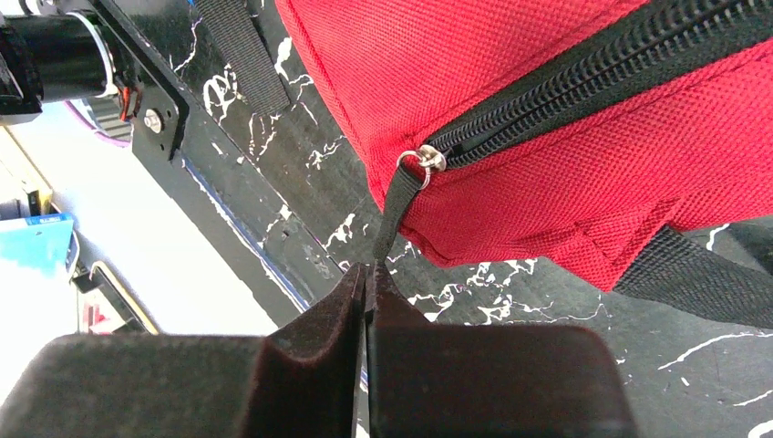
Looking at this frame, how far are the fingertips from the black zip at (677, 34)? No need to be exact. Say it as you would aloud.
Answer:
four inches
